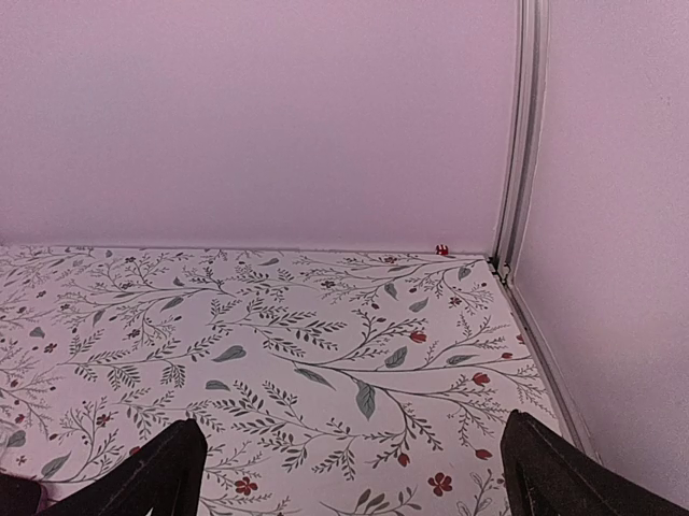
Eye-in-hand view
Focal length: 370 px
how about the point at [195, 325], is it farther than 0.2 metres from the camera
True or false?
true

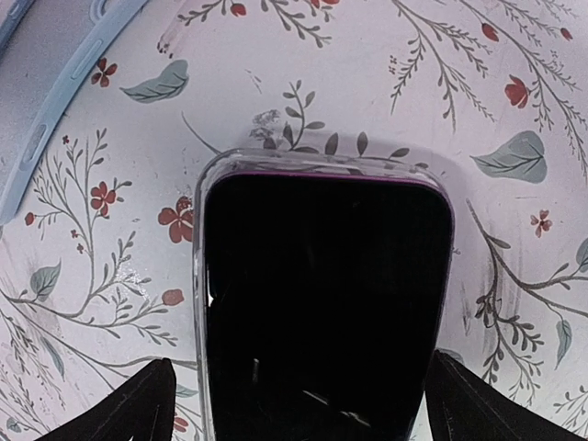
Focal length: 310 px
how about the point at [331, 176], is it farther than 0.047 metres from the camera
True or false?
true

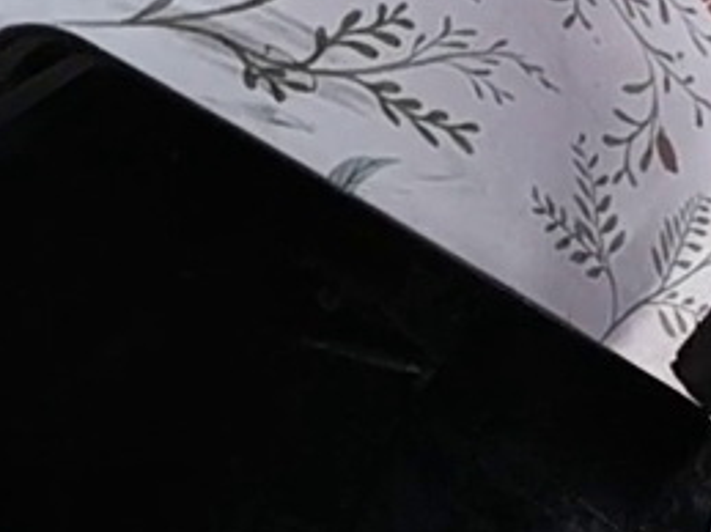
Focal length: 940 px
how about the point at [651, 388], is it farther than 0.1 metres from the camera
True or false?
true

